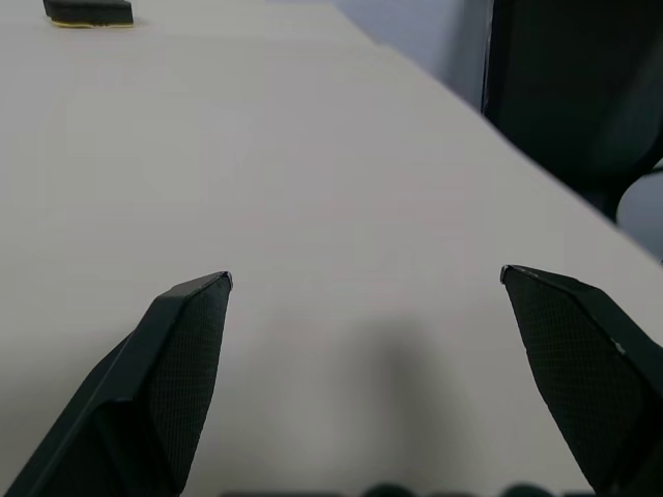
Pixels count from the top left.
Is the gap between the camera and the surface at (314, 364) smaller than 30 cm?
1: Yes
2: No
1
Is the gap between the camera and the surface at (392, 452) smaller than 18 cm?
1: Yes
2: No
1
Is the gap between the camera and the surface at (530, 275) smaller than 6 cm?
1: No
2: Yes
1
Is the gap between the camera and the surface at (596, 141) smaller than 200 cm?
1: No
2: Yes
2
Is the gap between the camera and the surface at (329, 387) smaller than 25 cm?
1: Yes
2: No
1
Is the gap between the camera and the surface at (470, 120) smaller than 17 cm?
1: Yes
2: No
2
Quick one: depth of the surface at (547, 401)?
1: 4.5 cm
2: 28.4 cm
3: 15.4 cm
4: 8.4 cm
4
